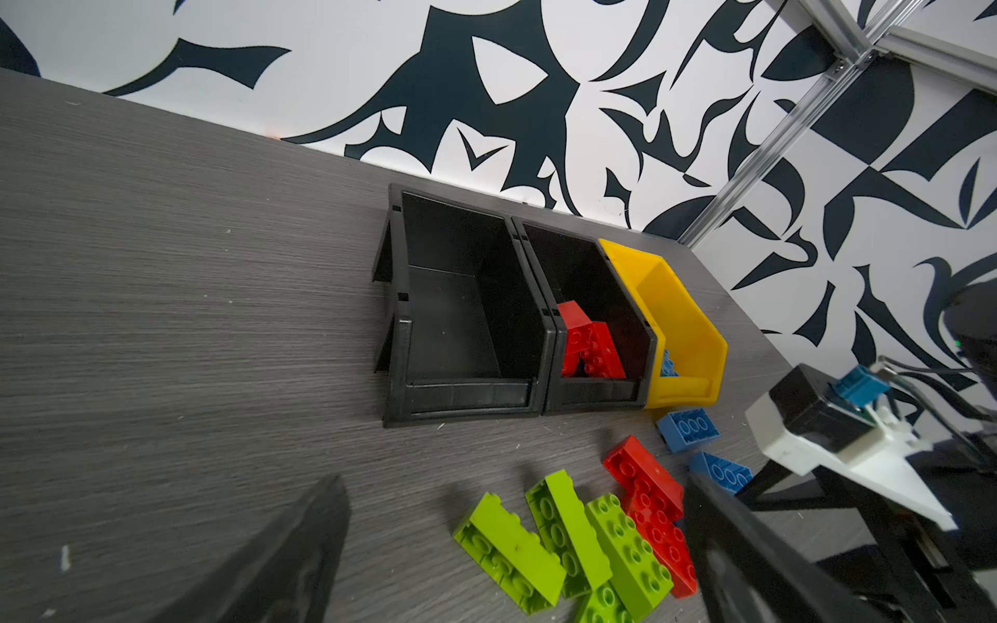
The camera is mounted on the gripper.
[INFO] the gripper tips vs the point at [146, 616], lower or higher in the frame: Higher.
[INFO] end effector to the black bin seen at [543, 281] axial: 22.0 centimeters.
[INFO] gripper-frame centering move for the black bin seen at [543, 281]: Right 3.4 centimeters / down 3.7 centimeters.
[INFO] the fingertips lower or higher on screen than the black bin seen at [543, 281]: Lower.
